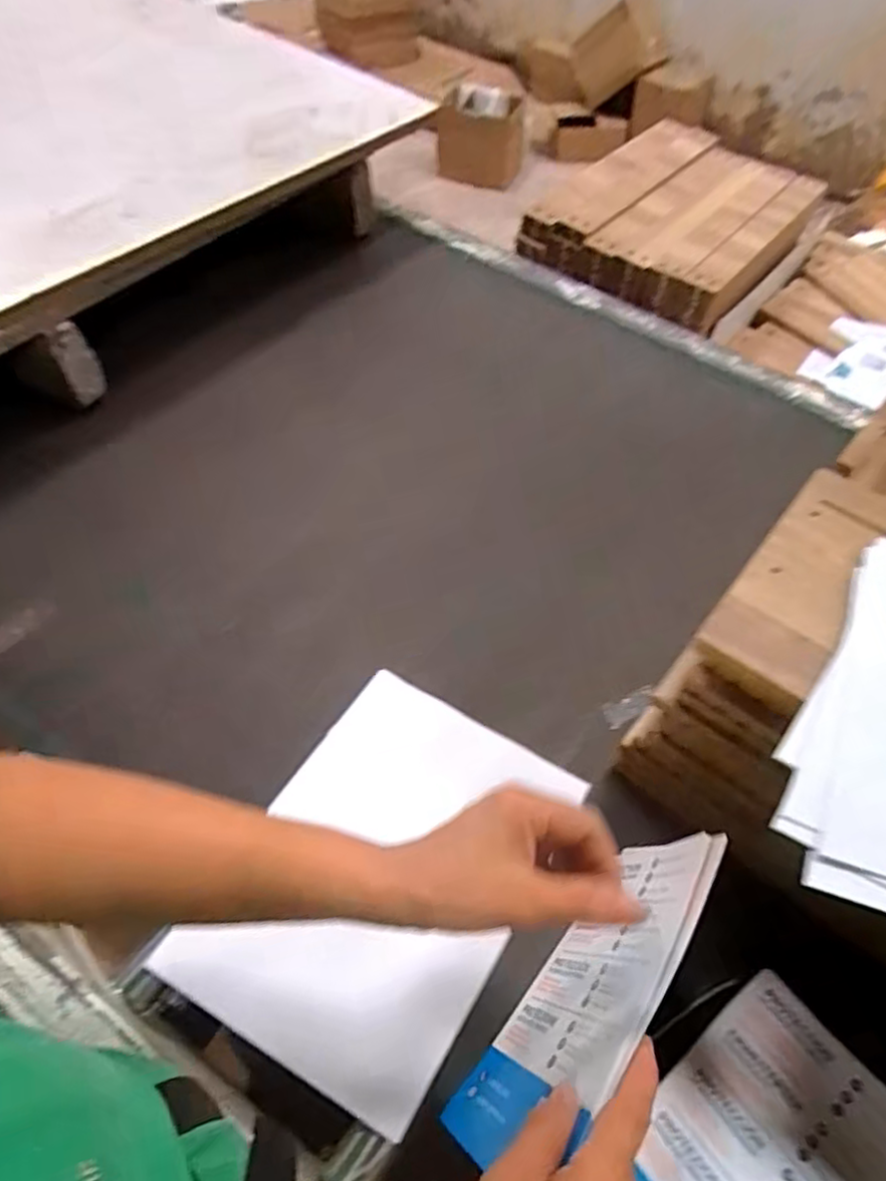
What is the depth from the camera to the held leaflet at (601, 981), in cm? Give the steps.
Opposite edges: (714, 835), (479, 1171)
Actual size across the line of sight ≈ 24.8 cm
Apparent size = √((714 − 479)² + (1171 − 835)²) = 410 px
Focal length ≈ 650 px
Depth = focal length × actual size / apparent size = 650 × 24.8 / 410 = 39.3 cm
